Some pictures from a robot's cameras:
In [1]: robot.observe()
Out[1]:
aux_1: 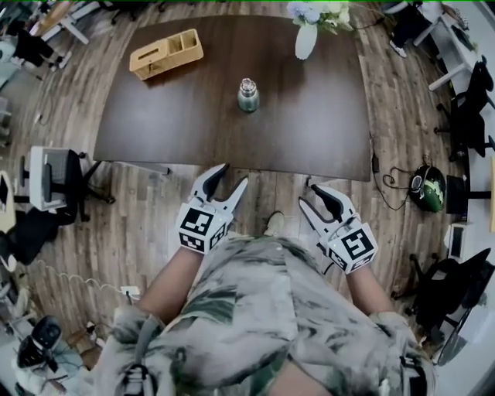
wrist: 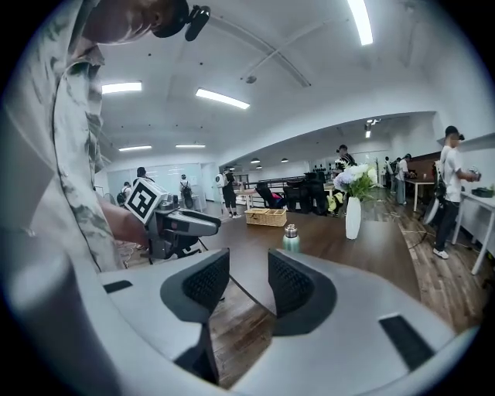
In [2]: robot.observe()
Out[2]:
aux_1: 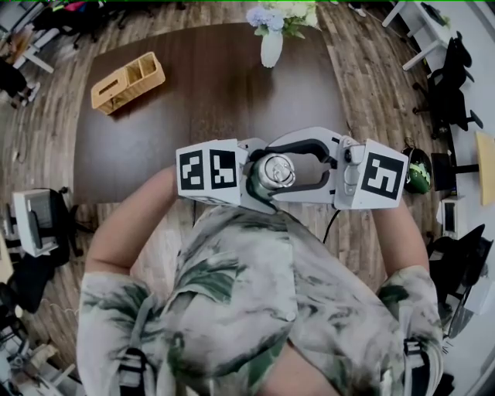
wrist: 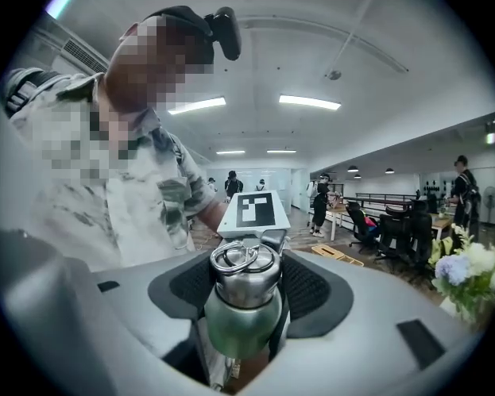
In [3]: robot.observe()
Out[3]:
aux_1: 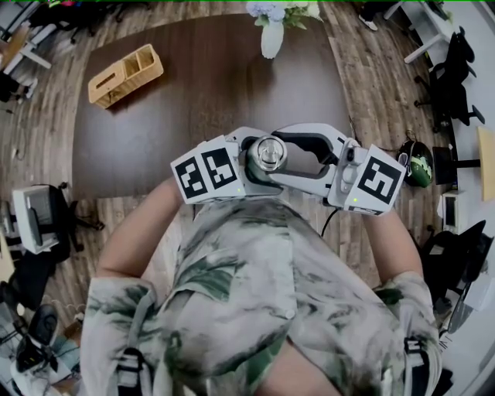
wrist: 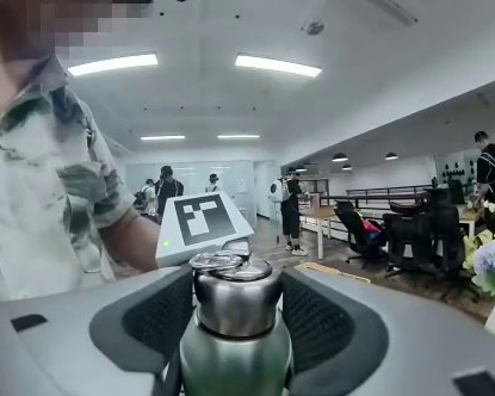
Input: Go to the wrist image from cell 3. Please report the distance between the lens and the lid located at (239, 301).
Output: 0.09m
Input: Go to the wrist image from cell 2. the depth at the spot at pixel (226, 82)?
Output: 2.10m
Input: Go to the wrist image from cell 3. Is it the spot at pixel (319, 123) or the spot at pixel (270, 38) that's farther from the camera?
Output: The spot at pixel (319, 123)
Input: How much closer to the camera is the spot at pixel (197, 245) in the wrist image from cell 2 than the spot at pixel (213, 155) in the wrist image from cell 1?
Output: 3.47m
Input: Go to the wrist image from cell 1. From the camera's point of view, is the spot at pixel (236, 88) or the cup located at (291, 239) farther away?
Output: The spot at pixel (236, 88)
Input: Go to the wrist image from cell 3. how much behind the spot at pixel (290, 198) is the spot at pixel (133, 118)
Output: 1.38m
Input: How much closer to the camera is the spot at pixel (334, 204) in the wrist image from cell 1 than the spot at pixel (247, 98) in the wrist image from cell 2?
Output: 0.83m
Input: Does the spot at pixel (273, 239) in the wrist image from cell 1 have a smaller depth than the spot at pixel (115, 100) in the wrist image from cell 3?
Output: Yep
